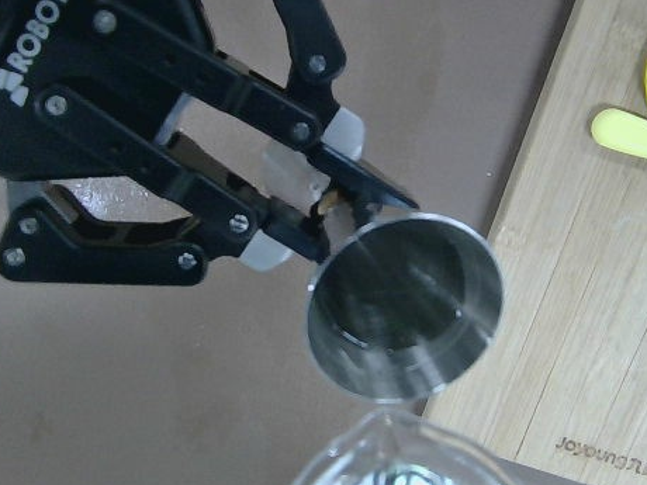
Along the viewing direction, how far away is pixel (433, 177) in centimetres? Roughly is fine. -> 40 centimetres.
How far away from the viewer does pixel (197, 322) sit in centimetres? Roughly is fine. -> 44 centimetres.
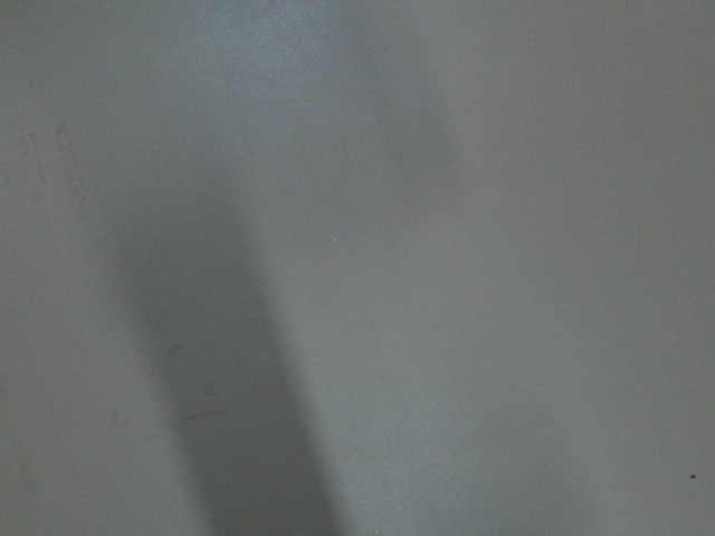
Along the viewing direction, how far away is pixel (24, 53) in centimetres? Roughly is fine. -> 36 centimetres.
How far away from the viewer does pixel (189, 189) sit in centimetres? Roughly is fine. -> 37 centimetres.
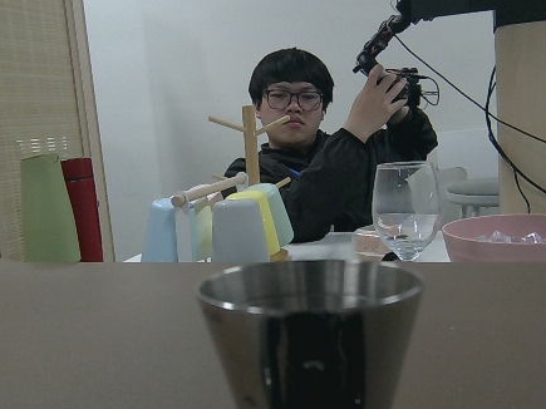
Along the viewing direction, how far away is pixel (311, 122) in centimetres? Roughly is fine. -> 140 centimetres.
How far away from the viewer does pixel (34, 9) sit in centimetres? Roughly is fine. -> 169 centimetres.
